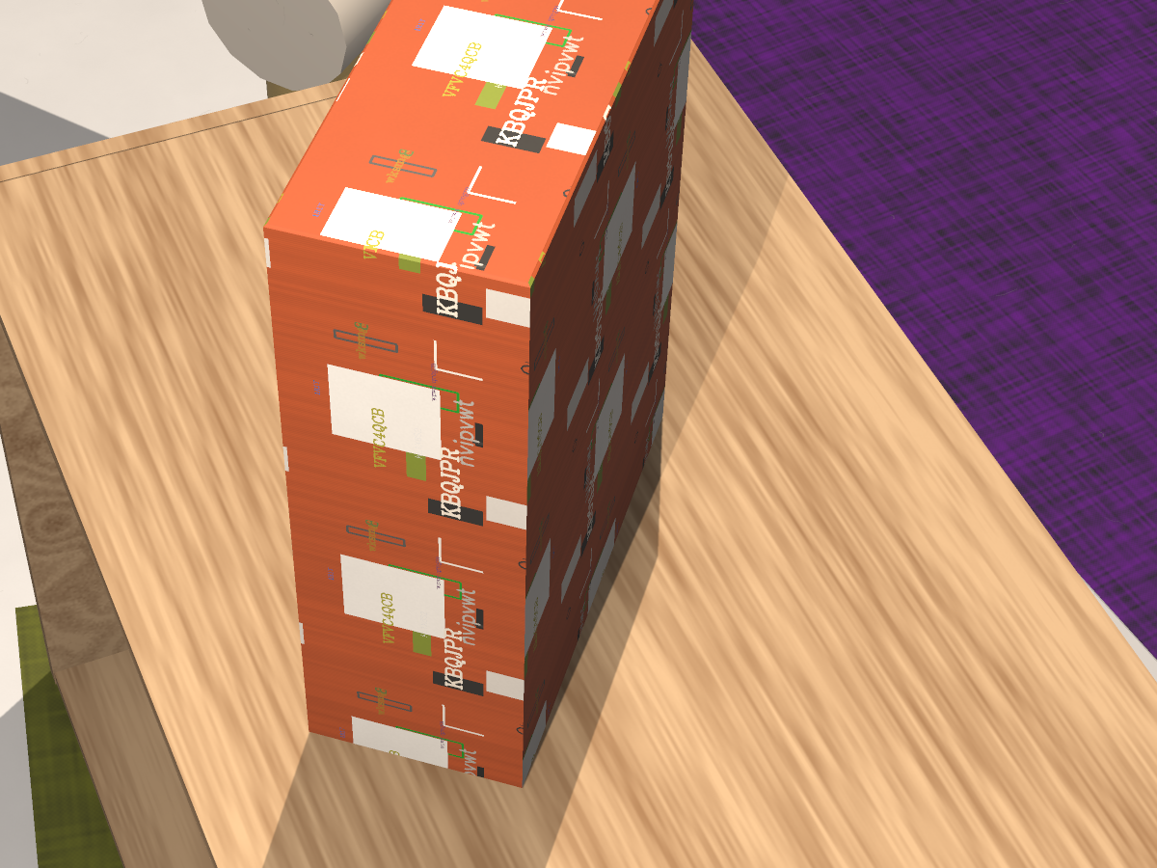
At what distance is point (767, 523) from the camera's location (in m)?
0.807

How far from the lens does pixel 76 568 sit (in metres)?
1.069

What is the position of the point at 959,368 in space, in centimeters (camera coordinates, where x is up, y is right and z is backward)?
(5.6, 33.1, -217.8)

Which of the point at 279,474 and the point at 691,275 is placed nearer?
the point at 279,474

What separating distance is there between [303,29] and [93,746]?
355 mm

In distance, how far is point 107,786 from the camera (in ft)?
3.514

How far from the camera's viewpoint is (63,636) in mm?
1096

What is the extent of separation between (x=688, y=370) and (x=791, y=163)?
1528 millimetres

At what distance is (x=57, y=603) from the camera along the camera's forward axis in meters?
1.079

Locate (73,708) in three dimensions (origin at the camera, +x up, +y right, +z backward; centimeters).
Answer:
(-12.0, -22.1, -109.8)

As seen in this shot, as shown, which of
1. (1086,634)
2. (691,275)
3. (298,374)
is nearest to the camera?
(298,374)

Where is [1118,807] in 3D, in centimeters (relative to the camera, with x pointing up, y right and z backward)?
(-10.9, 15.8, -73.6)

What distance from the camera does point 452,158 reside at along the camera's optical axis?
0.613 meters

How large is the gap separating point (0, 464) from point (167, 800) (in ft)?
0.729

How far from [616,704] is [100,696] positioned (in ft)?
1.352

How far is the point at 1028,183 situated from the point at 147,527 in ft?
5.451

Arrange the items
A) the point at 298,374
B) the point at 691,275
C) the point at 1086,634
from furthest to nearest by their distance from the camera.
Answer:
the point at 691,275 → the point at 1086,634 → the point at 298,374

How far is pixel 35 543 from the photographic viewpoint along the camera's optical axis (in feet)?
3.436

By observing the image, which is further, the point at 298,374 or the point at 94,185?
the point at 94,185

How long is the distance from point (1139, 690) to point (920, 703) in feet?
0.222

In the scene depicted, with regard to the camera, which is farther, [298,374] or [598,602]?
[598,602]

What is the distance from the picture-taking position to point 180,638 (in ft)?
2.524

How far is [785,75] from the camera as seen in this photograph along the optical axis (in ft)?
8.003
